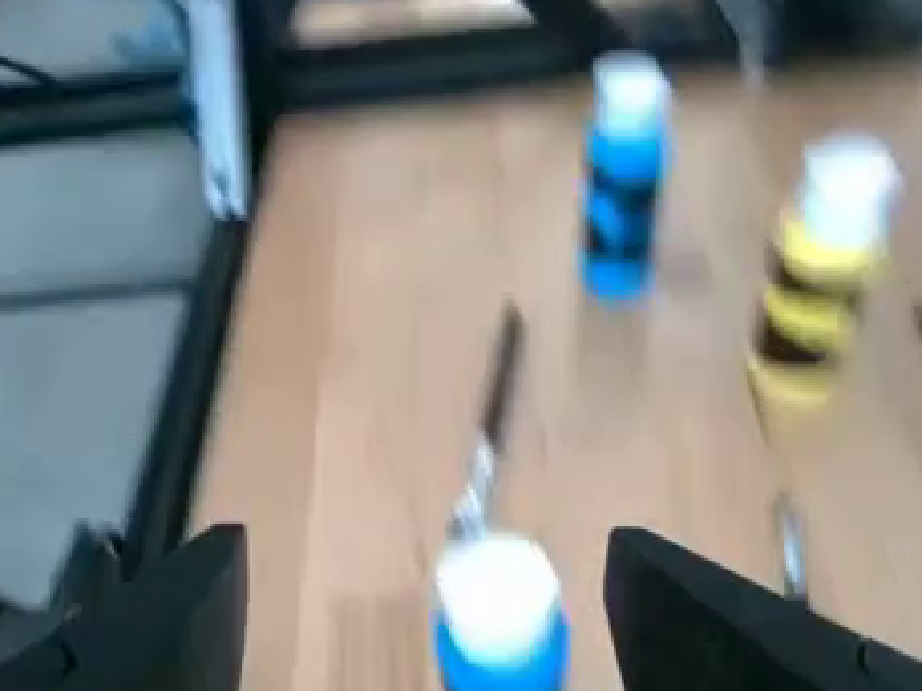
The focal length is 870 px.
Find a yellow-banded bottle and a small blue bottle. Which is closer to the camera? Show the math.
Yellow-banded bottle: pixel (832, 227), depth ~ 29.4 cm
Small blue bottle: pixel (633, 91), depth ~ 34.8 cm
Depths: 29.4 < 34.8
Answer: yellow-banded bottle
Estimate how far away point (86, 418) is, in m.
1.584
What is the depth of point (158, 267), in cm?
187.4
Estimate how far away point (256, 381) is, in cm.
40.8
